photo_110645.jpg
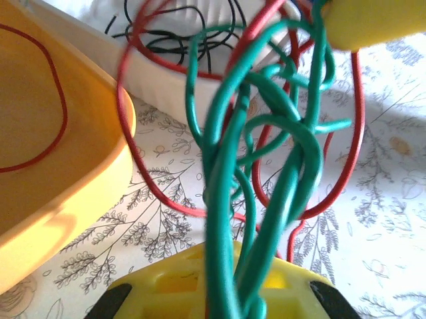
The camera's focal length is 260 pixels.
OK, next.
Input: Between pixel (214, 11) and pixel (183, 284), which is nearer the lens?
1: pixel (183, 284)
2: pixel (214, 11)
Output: 1: pixel (183, 284)
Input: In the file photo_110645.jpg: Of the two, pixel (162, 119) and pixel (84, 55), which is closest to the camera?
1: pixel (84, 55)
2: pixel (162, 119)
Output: 1: pixel (84, 55)
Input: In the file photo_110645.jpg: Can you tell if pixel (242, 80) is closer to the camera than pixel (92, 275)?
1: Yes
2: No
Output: 1: Yes
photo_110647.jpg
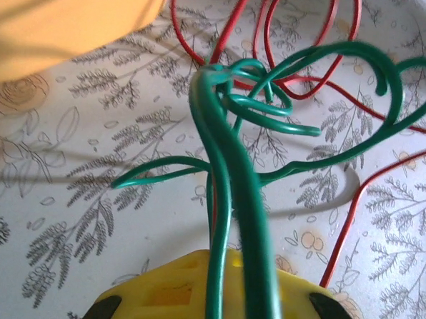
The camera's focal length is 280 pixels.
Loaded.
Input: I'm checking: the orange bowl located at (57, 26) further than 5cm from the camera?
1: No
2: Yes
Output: 2: Yes
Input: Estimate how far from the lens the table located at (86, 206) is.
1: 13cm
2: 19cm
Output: 1: 13cm
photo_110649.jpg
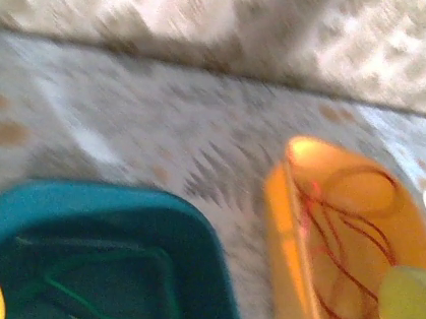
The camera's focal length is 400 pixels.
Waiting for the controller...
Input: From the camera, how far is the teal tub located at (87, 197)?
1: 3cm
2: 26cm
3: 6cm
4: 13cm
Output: 2: 26cm
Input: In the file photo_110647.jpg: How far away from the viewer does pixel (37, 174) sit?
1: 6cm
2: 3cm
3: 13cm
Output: 3: 13cm
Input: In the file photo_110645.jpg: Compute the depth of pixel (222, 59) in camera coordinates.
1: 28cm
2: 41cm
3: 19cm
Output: 1: 28cm
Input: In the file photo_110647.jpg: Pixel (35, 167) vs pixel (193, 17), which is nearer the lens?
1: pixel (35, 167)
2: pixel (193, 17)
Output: 1: pixel (35, 167)
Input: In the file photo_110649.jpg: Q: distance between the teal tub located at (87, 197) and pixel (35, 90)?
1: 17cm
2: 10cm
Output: 1: 17cm
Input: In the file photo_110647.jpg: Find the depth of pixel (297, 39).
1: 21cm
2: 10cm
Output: 1: 21cm
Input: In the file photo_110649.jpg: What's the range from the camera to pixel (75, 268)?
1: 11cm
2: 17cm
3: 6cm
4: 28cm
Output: 4: 28cm
